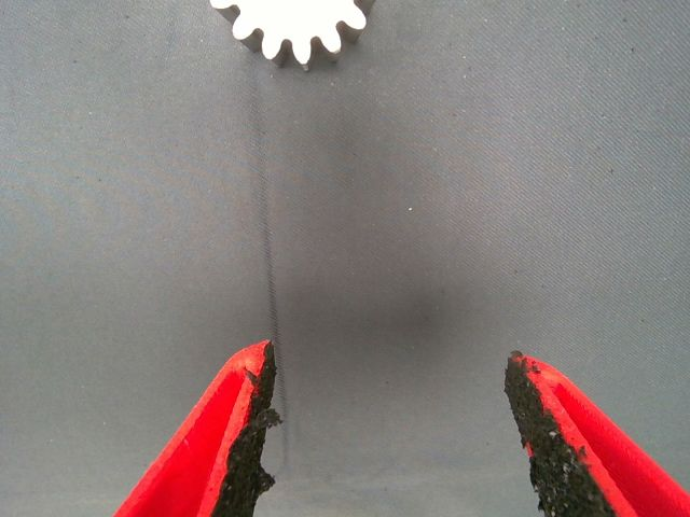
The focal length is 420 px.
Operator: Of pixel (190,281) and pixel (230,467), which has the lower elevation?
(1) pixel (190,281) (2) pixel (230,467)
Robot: 1
